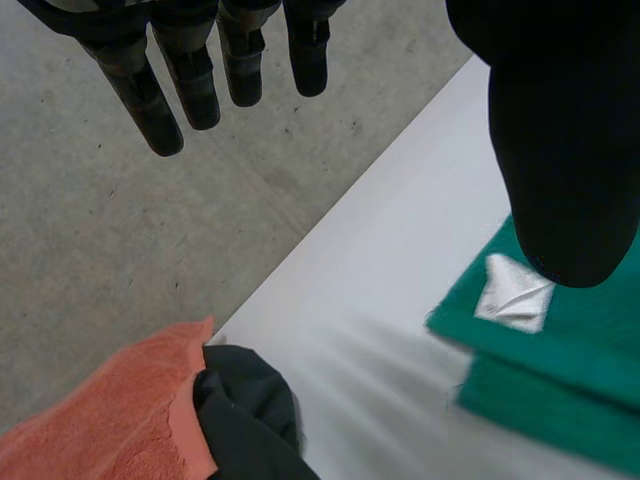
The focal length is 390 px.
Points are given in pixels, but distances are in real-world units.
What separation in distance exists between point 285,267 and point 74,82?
0.40 metres

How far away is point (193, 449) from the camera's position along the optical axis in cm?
22.4

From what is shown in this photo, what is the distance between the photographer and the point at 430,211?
436 millimetres

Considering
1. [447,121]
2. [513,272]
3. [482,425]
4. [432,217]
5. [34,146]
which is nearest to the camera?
[482,425]

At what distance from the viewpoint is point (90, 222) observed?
55.5cm

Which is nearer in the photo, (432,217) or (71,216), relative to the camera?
(432,217)

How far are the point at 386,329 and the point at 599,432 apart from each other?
172mm

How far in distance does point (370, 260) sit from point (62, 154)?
0.45 m

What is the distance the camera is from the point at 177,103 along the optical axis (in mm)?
590

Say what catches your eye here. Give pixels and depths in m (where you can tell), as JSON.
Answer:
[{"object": "orange towel", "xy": [110, 410], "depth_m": 0.315}, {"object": "dark cloth", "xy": [244, 410], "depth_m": 0.257}, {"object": "green towel", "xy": [571, 370]}]

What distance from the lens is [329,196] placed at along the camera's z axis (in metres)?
0.71

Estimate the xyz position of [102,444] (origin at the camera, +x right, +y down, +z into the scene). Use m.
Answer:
(-0.156, 0.143, 0.277)

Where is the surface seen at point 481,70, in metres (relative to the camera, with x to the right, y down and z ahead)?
(0.291, -0.314, 0.707)

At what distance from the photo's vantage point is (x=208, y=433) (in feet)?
0.79

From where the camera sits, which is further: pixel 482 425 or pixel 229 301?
pixel 229 301

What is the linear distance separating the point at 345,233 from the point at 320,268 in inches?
2.65

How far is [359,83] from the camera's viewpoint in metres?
0.72

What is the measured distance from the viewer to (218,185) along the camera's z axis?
2.059 feet
